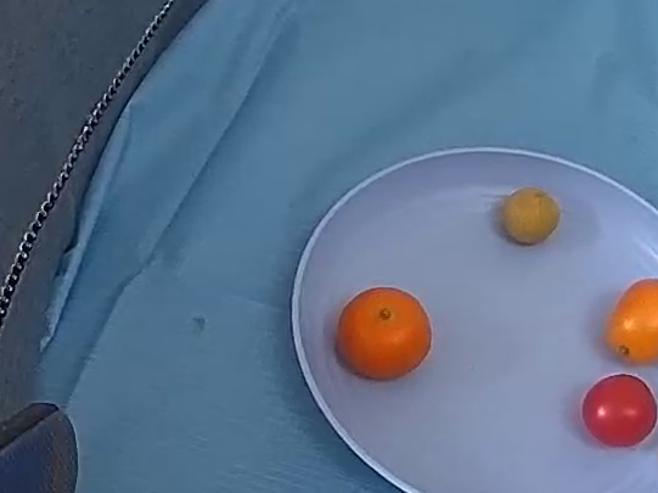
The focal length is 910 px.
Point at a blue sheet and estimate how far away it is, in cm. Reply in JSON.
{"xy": [524, 65], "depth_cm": 51.0}
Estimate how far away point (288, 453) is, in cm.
34.4
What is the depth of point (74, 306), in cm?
38.4
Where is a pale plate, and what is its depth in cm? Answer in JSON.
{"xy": [403, 479], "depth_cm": 33.6}
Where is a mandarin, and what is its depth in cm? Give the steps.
Position in the image: (384, 332)
Edge pixels: (335, 334), (431, 334)
Size in the image = 431 − 335 = 96 px
Actual size ≈ 3.8 cm
Distance = focal length × actual size ÷ size in the image = 910 × 3.8 ÷ 96 = 36.0 cm
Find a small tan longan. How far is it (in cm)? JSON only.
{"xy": [530, 217], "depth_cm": 41.5}
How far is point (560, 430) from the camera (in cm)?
35.9
